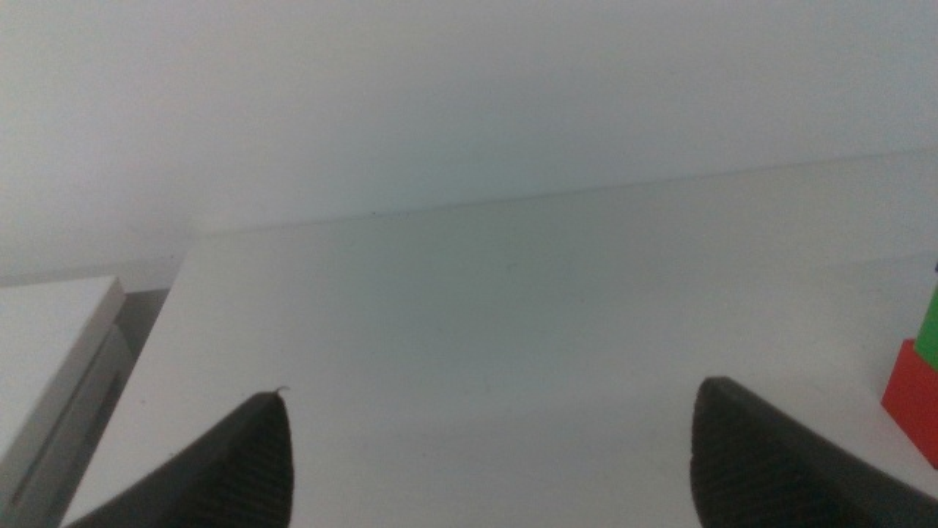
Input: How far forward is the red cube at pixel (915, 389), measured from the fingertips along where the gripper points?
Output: 212 millimeters
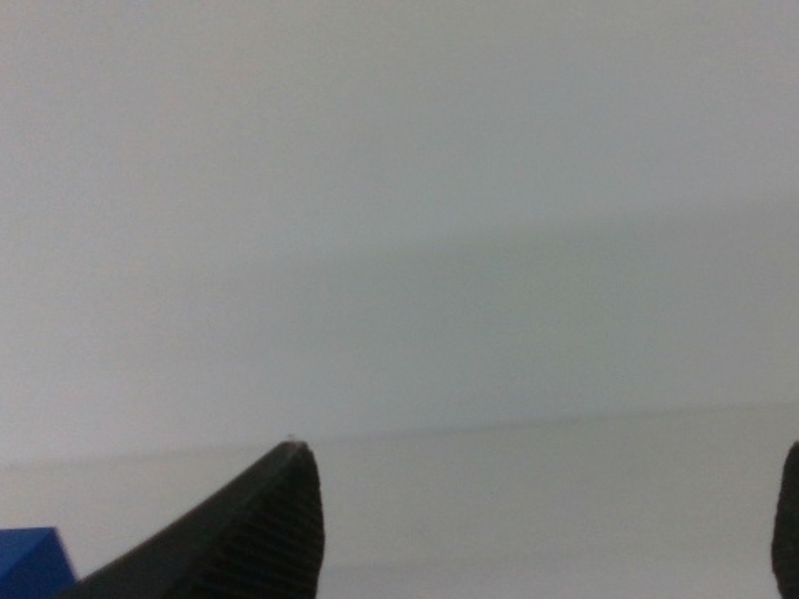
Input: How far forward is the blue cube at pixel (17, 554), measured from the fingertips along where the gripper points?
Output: 176 millimeters
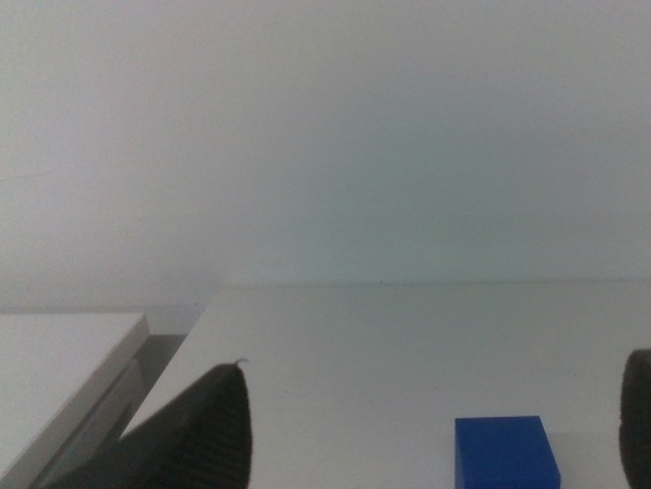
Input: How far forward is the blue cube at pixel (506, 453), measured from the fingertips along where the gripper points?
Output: 173 millimeters
